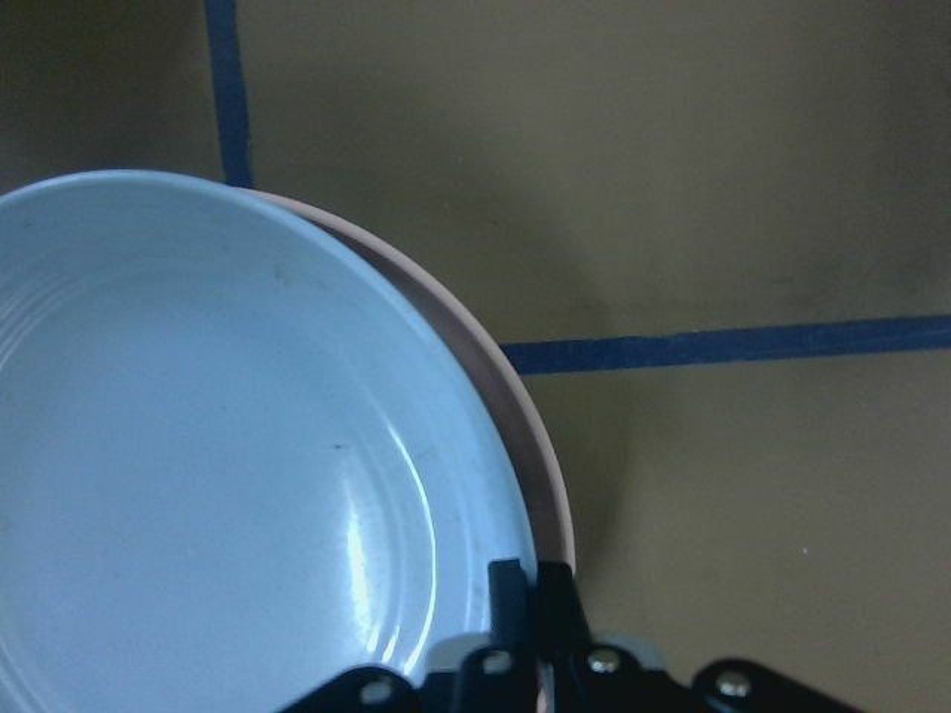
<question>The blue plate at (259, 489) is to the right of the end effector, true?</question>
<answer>No</answer>
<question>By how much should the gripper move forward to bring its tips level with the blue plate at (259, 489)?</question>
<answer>3.9 cm</answer>
